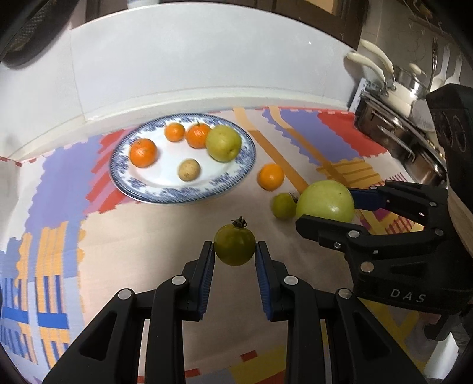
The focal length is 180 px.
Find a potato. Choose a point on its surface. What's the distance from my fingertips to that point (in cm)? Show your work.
Where the fingertips would meet: at (233, 247), depth ≈ 13.1 cm
Potato: at (189, 168), depth ≈ 20.6 cm
Ahead = object depth - fingertip depth = 20.6 - 13.1 = 7.5 cm
Right of the fingertips ≈ -5.2 cm
Down from the fingertips ≈ -7.2 cm
Straight-line distance = sqrt(ahead^2 + right^2 + down^2) = sqrt(7.5^2 + (-5.2)^2 + (-7.2)^2) = 11.6 cm
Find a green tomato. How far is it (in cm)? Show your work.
Position in the image: (233, 242)
Opposite edges: (223, 226), (245, 262)
Apparent size = sqrt((245 - 223)^2 + (262 - 226)^2) = 42 px
Actual size ≈ 2.7 cm
Depth = focal length * actual size / apparent size = 180 * 2.7 / 42 = 11.6 cm
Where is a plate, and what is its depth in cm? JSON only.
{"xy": [158, 184], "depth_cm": 21.0}
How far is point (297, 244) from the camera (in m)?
0.18
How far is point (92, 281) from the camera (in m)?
0.13
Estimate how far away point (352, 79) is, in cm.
37.8
